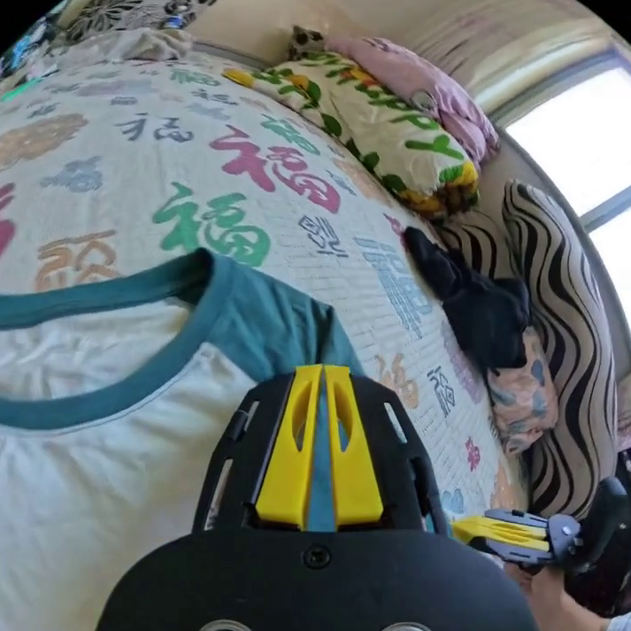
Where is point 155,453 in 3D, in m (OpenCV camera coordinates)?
(-0.088, 0.069, 0.103)

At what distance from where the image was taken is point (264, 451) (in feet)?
0.23

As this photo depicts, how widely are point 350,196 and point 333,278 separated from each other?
0.26 metres

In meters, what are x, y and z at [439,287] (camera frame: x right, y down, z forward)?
(0.236, -0.061, 0.444)

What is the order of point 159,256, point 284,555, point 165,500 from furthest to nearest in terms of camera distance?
point 159,256, point 165,500, point 284,555

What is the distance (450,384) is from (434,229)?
67.6 cm

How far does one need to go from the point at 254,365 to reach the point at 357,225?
0.30 m

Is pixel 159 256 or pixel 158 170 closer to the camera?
pixel 159 256

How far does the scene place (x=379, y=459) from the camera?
0.07 meters

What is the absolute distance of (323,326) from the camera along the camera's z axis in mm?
210

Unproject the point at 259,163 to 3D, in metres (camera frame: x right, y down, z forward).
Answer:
(-0.079, -0.219, 0.321)

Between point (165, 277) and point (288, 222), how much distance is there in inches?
6.22

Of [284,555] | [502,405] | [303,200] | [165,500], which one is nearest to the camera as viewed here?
[284,555]

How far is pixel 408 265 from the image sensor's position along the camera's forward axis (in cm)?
43.6

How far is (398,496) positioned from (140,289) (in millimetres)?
176

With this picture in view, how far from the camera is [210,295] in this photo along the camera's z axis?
0.502 feet

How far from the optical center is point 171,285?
0.15 m

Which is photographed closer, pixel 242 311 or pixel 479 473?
pixel 242 311

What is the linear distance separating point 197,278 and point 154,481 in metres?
0.13

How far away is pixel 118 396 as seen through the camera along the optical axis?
10.4 centimetres

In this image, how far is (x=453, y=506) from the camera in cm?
20.6

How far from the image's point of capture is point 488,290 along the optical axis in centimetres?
42.9

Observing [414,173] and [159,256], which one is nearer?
[159,256]
